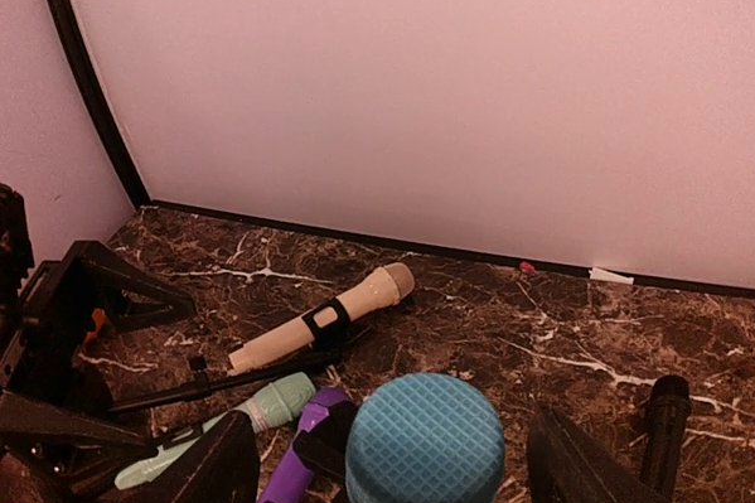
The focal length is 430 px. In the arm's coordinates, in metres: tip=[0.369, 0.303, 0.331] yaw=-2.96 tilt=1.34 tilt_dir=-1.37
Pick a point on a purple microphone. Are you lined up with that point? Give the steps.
Purple microphone: at (284, 492)
Going straight down, the gripper lands at: (392, 434)
Error right in the picture ~ -0.115 m
Error up in the picture ~ 0.055 m, after correcting for the viewing angle (in raw pixels, the point is below the landing spot)
Picture right, in the arm's axes = (cos(yaw), sin(yaw)) = (cos(-2.96), sin(-2.96)) = (-0.984, -0.181)
Picture up, in the arm's axes = (-sin(yaw), cos(yaw)) = (0.181, -0.984)
Move = error right * picture right + error up * picture up = -0.115 * (-0.984, -0.181) + 0.055 * (0.181, -0.984) = (0.123, -0.033) m
Target = tip + move = (0.369, 0.303) + (0.123, -0.033) = (0.492, 0.270) m
Distance to move = sqrt(0.123**2 + (-0.033)**2) = 0.127 m
Lined up (within 0.02 m)? 0.127 >= 0.02, so no
